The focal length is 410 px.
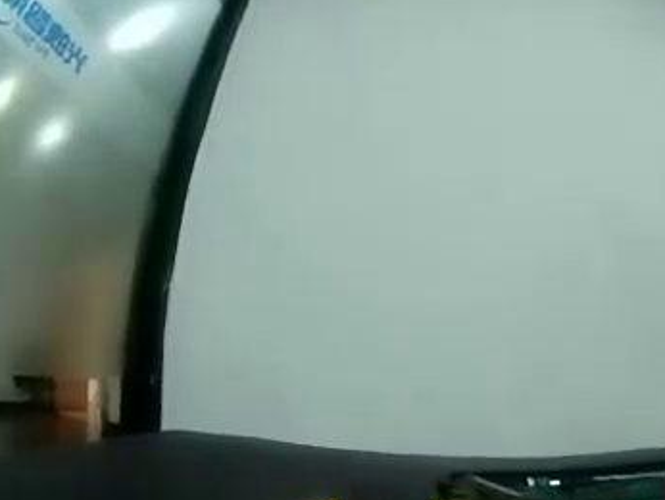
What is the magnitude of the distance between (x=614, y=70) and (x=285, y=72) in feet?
2.388

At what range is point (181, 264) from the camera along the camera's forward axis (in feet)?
2.364

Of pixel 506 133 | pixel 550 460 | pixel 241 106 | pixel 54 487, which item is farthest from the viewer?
pixel 241 106

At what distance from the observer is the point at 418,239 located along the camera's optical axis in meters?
0.657

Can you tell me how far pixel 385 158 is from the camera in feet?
2.331

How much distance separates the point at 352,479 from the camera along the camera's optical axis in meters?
0.358

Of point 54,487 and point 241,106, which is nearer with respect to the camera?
point 54,487

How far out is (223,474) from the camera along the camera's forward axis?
1.137 feet

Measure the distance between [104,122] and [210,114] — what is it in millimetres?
275

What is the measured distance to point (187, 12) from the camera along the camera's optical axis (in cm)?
74.8

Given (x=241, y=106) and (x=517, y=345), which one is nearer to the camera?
(x=517, y=345)

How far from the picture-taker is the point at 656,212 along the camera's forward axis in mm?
599

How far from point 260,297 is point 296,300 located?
0.212 feet

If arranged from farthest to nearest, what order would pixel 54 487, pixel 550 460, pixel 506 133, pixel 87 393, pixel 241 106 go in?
pixel 241 106 → pixel 506 133 → pixel 87 393 → pixel 550 460 → pixel 54 487

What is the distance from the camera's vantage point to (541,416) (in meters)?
0.539

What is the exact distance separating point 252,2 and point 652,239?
3.502 ft

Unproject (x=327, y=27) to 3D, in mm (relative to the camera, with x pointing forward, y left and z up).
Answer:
(841, 27, 514)

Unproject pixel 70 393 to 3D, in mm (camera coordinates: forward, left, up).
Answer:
(508, 415, -193)

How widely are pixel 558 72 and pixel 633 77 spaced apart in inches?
8.13

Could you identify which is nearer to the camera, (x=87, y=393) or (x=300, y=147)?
(x=87, y=393)

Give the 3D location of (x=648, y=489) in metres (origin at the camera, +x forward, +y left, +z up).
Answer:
(0.208, -0.249, -0.180)

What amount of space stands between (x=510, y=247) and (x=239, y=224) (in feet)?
1.535

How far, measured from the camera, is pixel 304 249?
68.5cm
